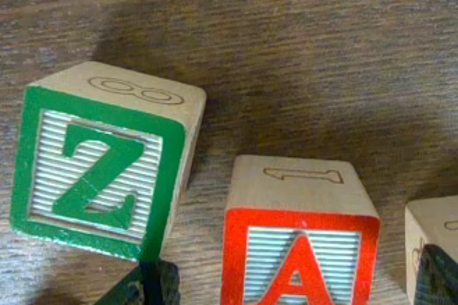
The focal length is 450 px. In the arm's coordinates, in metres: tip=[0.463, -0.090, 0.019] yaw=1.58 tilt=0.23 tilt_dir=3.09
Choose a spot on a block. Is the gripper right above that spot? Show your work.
Block: at (299, 217)
Spot straight below the gripper: (276, 281)
Offset right in the picture ≈ 0.004 m
Offset up in the picture ≈ 0.017 m
Picture right, in the arm's axes = (cos(yaw), sin(yaw)) = (cos(1.58), sin(1.58)) = (-0.009, 1.000)
Picture up, in the arm's axes = (-sin(yaw), cos(yaw)) = (-1.000, -0.009)
Move = offset right * picture right + offset up * picture up = 0.004 * (-0.009, 1.000) + 0.017 * (-1.000, -0.009) = (-0.017, 0.004) m
Target = tip + move = (0.463, -0.090) + (-0.017, 0.004) = (0.446, -0.086) m
Distance to move = sqrt((-0.017)^2 + 0.004^2) = 0.017 m
Lined up (within 0.02 m)? 0.017 < 0.02, so yes
